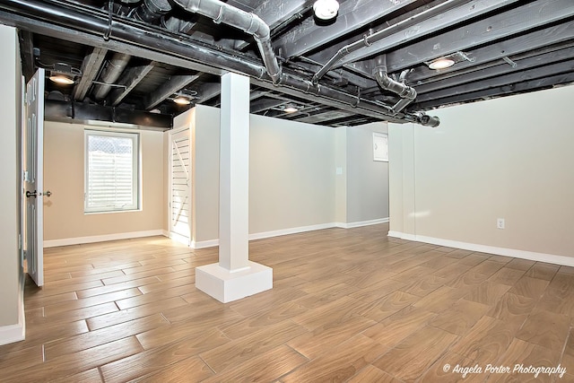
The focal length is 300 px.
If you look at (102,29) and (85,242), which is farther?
(85,242)

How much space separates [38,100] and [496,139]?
208 inches

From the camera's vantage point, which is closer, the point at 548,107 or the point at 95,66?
the point at 95,66

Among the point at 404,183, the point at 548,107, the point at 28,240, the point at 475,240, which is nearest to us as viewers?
the point at 28,240

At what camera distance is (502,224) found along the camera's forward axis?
4090 millimetres

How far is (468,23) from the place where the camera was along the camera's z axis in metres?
2.45

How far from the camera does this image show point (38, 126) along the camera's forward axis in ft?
8.68

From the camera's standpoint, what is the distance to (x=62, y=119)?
4414 mm

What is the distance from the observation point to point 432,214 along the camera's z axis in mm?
4812

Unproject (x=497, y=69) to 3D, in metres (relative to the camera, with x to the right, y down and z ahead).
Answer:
(2.30, -1.33, 3.26)

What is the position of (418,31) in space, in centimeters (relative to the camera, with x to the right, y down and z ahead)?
(100, -122, 228)

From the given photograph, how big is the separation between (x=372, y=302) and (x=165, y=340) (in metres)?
1.61

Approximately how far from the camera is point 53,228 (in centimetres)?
458

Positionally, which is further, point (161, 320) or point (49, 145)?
point (49, 145)

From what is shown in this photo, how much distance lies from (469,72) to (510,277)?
7.48 ft

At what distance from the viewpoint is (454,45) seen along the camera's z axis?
2.58 m

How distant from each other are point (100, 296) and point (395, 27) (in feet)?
10.5

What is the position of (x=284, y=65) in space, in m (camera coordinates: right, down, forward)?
(-0.02, -1.25, 2.98)

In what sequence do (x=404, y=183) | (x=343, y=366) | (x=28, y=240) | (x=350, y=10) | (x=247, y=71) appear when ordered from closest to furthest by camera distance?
1. (x=343, y=366)
2. (x=350, y=10)
3. (x=247, y=71)
4. (x=28, y=240)
5. (x=404, y=183)

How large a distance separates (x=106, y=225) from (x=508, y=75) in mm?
6187

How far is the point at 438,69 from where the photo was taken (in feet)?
10.4

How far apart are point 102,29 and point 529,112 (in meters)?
4.69

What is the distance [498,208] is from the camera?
162 inches
